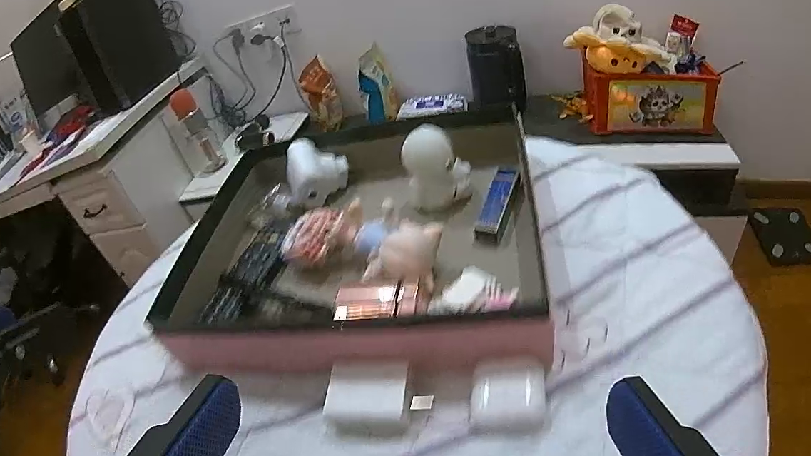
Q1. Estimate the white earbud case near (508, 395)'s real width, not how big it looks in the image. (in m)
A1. 0.041 meters

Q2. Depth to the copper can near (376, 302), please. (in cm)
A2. 25.7 centimeters

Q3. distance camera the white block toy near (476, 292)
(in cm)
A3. 26.9 centimeters

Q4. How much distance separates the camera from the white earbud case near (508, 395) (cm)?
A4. 23.1 centimeters

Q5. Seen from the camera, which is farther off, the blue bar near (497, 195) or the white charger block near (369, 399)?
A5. the blue bar

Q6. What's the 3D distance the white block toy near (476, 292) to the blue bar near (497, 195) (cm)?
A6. 11.1 centimeters

